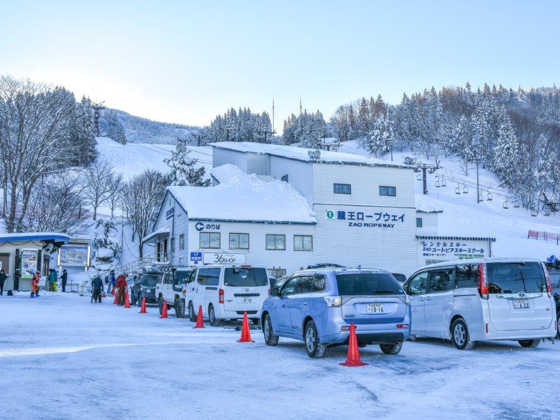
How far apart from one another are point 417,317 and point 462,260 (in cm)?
191

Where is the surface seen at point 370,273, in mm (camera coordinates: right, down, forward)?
(1712, 1206, 11463)

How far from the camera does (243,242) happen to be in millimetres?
41103

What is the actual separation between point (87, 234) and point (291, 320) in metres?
67.3

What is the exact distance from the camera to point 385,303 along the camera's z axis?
437 inches

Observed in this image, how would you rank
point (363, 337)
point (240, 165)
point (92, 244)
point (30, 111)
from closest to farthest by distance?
point (363, 337) < point (30, 111) < point (240, 165) < point (92, 244)

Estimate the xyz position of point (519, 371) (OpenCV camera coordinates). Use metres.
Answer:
(3.77, 2.54, 9.53)

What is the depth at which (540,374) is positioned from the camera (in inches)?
362

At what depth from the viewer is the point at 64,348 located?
12.2 meters

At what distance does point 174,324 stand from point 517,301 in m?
11.7

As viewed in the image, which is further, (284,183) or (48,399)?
(284,183)

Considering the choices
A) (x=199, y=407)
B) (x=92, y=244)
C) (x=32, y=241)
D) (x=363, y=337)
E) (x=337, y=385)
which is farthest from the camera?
(x=92, y=244)

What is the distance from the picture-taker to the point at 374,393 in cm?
776

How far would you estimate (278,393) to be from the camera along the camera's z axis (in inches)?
305

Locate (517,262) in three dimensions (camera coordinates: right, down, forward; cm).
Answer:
(477, 106, 1214)

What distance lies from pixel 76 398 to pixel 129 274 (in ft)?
138

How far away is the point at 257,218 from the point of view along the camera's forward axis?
135ft

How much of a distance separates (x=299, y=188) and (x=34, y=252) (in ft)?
64.1

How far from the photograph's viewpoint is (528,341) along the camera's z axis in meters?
12.9

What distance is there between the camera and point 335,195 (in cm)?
4455

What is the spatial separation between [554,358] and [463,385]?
3631 millimetres

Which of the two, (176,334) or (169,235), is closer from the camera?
(176,334)

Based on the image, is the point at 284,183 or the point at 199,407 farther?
the point at 284,183
